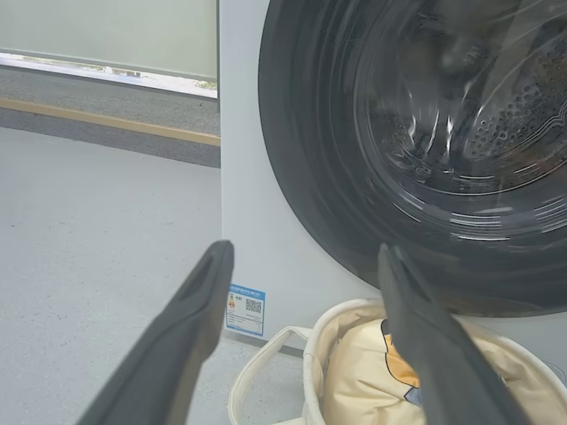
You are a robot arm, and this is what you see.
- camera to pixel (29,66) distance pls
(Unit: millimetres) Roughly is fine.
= 1632
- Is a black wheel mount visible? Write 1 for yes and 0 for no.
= 0
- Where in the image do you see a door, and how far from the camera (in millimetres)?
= (489,132), 405 mm
